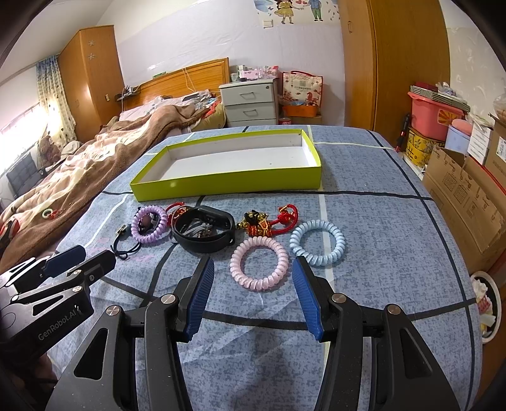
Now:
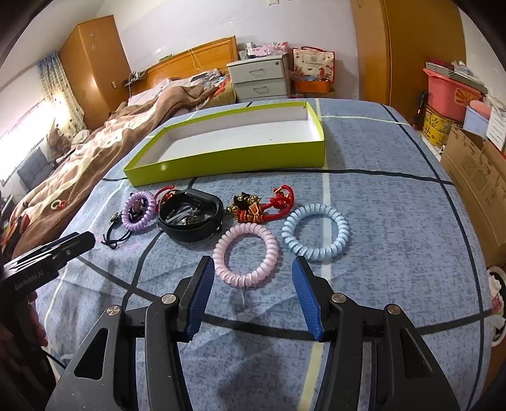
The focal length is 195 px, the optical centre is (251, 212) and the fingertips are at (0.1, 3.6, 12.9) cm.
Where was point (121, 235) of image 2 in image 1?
[131, 247]
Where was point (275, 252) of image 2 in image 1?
[286, 259]
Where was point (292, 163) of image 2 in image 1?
[291, 186]
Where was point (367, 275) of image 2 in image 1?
[363, 275]
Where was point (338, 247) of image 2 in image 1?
[338, 254]
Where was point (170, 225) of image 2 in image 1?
[188, 237]
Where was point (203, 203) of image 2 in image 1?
[216, 219]
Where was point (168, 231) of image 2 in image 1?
[184, 243]
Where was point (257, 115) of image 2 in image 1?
[255, 140]
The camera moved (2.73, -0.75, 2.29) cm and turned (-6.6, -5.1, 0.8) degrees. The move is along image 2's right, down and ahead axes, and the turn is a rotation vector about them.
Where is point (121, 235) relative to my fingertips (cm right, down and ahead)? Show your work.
In image 1: (131, 247)
Lens distortion: too large to triangulate
Depth: about 19.5 cm
Right of the camera: about -15.5 cm
Down from the camera: about 2.8 cm
From the fingertips = (right, down, depth) - fingertips = (-15.5, 2.8, 19.5) - (0.1, 3.6, 12.9) = (-15.6, -0.8, 6.6) cm
Would closing now pinch that exact spot? no
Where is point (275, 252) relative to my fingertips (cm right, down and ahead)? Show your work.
In image 1: (286, 259)
Lens distortion: small
Without the rotation = (286, 259) rotated by (6.6, 5.1, -0.8) degrees = (304, 236)
Shift in x = 304 - 275 = 29 px
Pixels from centre = 304 - 251 = 53 px
Depth = (focal length * move right - pixels from centre * move ahead) / shift = (195 * 2.73 - 53 * 2.29) / 29 = (532.35 - 121.37) / 29 = 410.98 / 29 = 14.2 cm
Right of the camera = (x - centre x) * depth / focal length = (275 - 251) * 14.2 / 195 = 1.7 cm
Down from the camera = (y - centre y) * depth / focal length = (252 - 212) * 14.2 / 195 = 2.9 cm
From the fingertips = (right, down, depth) - fingertips = (1.7, 2.9, 14.2) - (0.1, 3.6, 12.9) = (1.6, -0.7, 1.3) cm
Would closing now pinch that exact spot? maybe
